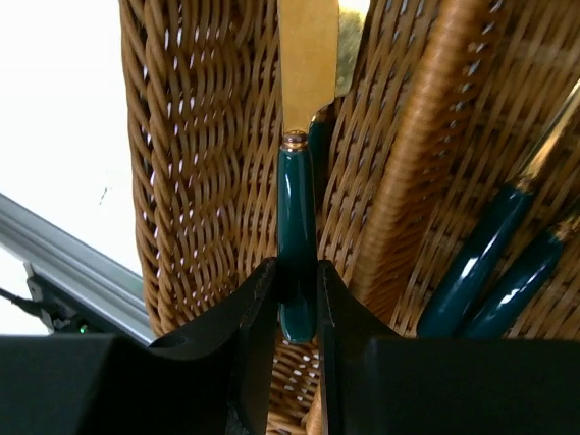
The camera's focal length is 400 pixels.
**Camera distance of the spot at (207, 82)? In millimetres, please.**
Depth: 160 mm.

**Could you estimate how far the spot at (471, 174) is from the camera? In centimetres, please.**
That's 14.6 cm.

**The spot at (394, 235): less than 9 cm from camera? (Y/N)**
N

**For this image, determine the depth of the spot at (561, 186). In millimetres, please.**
The depth is 131 mm.

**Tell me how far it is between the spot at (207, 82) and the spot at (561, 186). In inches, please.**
5.3 in or so.

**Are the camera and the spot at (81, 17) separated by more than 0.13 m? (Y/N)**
Y

